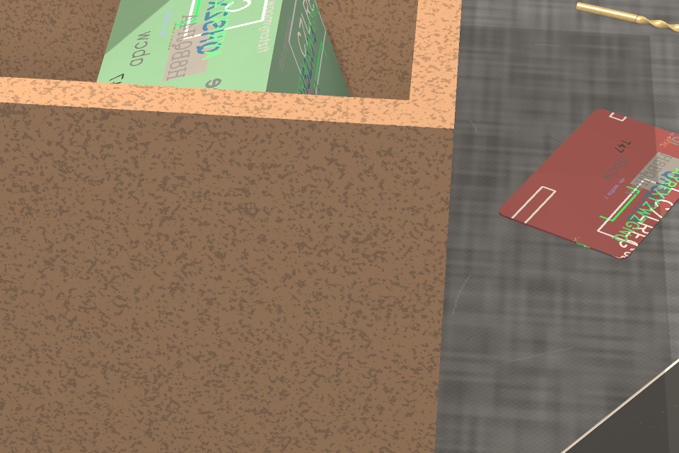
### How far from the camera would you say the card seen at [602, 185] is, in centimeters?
87.5

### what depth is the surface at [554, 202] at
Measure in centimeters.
86.5

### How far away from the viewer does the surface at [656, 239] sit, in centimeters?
84.9

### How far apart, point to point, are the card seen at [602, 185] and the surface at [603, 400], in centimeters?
12.5

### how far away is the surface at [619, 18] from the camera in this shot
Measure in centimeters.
97.5

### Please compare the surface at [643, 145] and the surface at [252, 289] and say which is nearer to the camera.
surface at [252, 289]

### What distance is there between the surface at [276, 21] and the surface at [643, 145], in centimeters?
18.3

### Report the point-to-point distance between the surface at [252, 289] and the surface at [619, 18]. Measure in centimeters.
38.2

